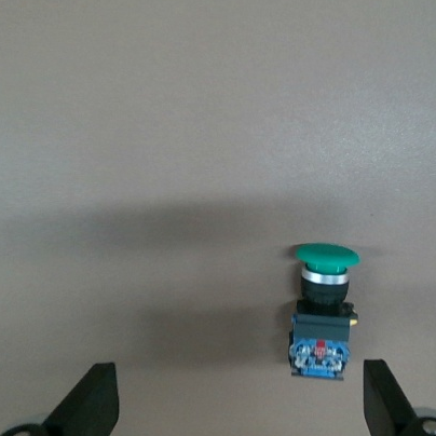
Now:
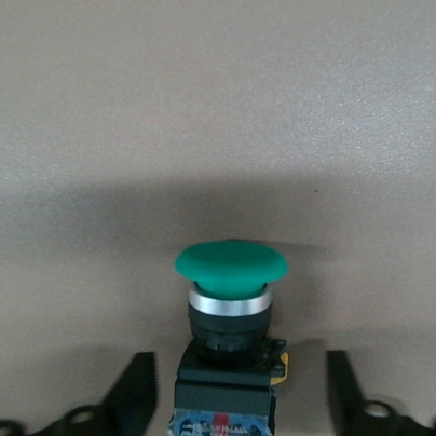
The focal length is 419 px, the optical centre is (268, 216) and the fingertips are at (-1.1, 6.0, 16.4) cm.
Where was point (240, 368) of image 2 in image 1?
[332, 314]
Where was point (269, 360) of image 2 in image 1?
[346, 312]
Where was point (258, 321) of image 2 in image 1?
[342, 288]
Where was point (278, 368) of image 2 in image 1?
[354, 315]
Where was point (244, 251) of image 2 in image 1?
[333, 249]
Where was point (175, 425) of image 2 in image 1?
[293, 348]
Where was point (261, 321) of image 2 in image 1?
[344, 288]
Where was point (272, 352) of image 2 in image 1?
[347, 308]
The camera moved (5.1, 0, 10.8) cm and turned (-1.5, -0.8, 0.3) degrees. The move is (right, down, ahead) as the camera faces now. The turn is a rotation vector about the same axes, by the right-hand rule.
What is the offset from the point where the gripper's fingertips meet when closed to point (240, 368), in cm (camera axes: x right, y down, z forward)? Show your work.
In image 1: (332, 314)
Lens distortion: small
With the camera's turn undone = (332, 314) rotated by (1.5, 0.8, -0.3) degrees = (338, 302)
Disparity in x = 338 − 240 = 98 px
Pixels from centre = 338 − 268 = 70 px
Depth = (focal length × move right − pixels from centre × move ahead) / disparity = (419 × 5.1 − 70 × 10.8) / 98 = (2136.9 − 756) / 98 = 1380.9 / 98 = 14.1 cm
Right of the camera = (x − centre x) × depth / focal length = (240 − 268) × 14.1 / 419 = -0.9 cm
Down from the camera = (y − centre y) × depth / focal length = (368 − 216) × 14.1 / 419 = 5.1 cm
From the fingertips = (right, down, depth) − fingertips = (-0.9, 5.1, 14.1) − (-1.1, 6.0, 16.4) = (0.2, -0.9, -2.3) cm
Between the fingers? maybe
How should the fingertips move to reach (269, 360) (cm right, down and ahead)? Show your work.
In image 1: (346, 312)
Lens distortion: small
With the camera's turn undone = (346, 312) rotated by (1.5, 0.8, -0.3) degrees = (352, 300)
Disparity in x = 352 − 269 = 83 px
Pixels from centre = 352 − 268 = 84 px
Depth = (focal length × move right − pixels from centre × move ahead) / disparity = (419 × 5.1 − 84 × 10.8) / 83 = (2136.9 − 907.2) / 83 = 1229.7 / 83 = 14.8 cm
Right of the camera = (x − centre x) × depth / focal length = (269 − 268) × 14.8 / 419 = 0.0 cm
Down from the camera = (y − centre y) × depth / focal length = (360 − 216) × 14.8 / 419 = 5.1 cm
From the fingertips = (right, down, depth) − fingertips = (0.0, 5.1, 14.8) − (-1.1, 6.0, 16.4) = (1.1, -0.9, -1.6) cm
Between the fingers? maybe
